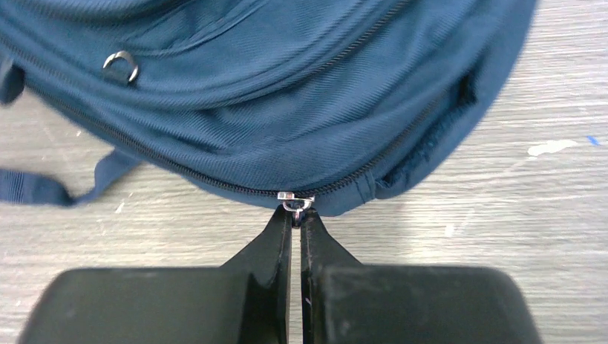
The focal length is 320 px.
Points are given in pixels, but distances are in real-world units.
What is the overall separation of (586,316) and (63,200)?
36.3 centimetres

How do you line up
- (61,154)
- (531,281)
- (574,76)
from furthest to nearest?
(61,154), (574,76), (531,281)

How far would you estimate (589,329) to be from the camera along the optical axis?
193 millimetres

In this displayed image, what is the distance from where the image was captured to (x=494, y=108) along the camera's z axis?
0.226m

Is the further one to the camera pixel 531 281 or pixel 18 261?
pixel 18 261

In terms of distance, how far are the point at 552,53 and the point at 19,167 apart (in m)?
0.412

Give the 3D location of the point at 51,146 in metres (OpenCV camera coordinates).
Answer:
(-0.200, -0.020, 0.251)

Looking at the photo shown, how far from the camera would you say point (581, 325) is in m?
0.194

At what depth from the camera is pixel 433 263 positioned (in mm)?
209

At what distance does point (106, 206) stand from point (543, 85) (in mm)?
328

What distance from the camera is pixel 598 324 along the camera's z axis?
0.634 feet

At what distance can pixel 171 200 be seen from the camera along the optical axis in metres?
0.233

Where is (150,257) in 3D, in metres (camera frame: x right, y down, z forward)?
(-0.110, 0.061, 0.226)

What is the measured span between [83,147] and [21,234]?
0.079 m

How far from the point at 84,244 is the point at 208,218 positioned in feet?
0.315

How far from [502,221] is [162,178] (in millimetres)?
239

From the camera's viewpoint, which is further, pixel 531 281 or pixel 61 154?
pixel 61 154

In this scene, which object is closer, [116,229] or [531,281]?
[531,281]

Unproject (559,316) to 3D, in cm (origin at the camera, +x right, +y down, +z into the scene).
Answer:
(15.8, 8.9, 19.6)

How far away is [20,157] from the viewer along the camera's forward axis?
0.252 m

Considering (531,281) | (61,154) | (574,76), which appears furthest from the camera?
(61,154)

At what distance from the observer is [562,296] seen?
0.198 metres

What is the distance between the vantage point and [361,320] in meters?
0.031
